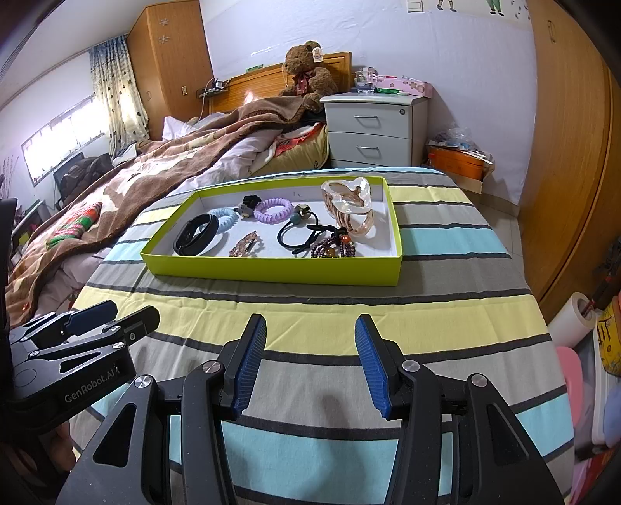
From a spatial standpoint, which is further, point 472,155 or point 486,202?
point 486,202

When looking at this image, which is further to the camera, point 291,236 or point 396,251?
point 291,236

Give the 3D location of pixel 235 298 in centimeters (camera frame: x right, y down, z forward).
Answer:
(-6.6, 3.3, 20.7)

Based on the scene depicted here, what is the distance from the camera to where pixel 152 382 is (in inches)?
2.51

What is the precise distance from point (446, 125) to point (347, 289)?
1.285m

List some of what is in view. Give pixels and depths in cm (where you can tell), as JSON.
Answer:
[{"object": "black elastic tie", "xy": [307, 233]}, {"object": "beaded hair clip", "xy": [245, 245], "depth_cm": 25.2}, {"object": "purple coil tie", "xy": [274, 210]}, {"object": "black wristband", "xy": [196, 233]}, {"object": "lime-green tray", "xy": [272, 270], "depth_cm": 20.0}]

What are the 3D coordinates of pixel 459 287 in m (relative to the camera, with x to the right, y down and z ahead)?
(0.131, 0.023, 0.178)

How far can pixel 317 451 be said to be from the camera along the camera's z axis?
0.108 metres

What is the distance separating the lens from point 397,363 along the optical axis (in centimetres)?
8.0

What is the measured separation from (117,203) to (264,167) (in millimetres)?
606

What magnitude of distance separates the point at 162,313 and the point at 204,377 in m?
0.171

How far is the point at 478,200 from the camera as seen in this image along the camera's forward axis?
3.032 ft

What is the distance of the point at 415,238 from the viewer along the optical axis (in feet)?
0.762

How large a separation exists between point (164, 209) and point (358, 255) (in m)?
0.371

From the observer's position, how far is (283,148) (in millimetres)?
899

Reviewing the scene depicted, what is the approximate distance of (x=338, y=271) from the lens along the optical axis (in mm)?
189

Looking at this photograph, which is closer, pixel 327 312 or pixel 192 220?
pixel 327 312

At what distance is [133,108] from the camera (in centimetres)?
163.4
